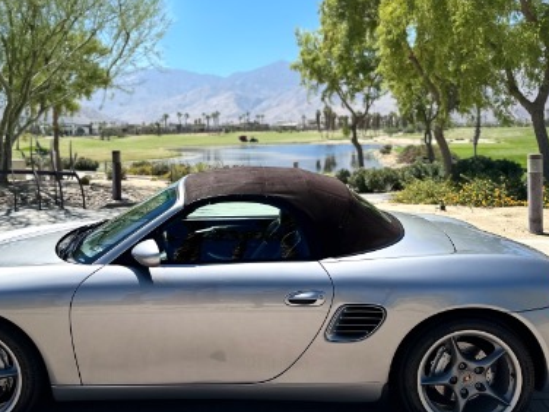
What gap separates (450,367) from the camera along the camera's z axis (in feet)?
11.5

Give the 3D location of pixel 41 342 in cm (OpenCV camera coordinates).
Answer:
(-120, 70, 336)

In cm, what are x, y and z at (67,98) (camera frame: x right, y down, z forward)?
(-659, -342, 2049)

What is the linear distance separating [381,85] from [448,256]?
28.0m

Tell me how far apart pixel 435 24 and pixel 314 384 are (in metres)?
14.5

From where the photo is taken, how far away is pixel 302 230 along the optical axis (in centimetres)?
357

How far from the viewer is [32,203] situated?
14396 mm

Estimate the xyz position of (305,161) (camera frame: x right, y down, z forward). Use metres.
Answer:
(1.92, -2.77, 40.99)

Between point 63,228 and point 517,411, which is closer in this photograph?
point 517,411

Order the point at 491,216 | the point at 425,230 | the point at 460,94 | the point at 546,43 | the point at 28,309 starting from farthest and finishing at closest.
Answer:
1. the point at 460,94
2. the point at 546,43
3. the point at 491,216
4. the point at 425,230
5. the point at 28,309

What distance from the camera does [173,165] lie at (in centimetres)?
3008

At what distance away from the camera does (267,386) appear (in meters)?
3.41

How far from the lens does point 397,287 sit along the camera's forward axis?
340cm

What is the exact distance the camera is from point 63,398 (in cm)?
346

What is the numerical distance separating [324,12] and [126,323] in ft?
87.7

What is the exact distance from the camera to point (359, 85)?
29779mm

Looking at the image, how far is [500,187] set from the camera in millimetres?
14766

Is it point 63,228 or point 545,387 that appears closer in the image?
point 545,387

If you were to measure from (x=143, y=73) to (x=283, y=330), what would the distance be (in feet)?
55.8

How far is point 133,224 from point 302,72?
29.2 meters

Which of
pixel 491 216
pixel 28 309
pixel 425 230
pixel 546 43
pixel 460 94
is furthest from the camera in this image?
pixel 460 94

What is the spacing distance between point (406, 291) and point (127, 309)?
4.60 feet

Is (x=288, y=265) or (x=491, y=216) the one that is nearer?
(x=288, y=265)
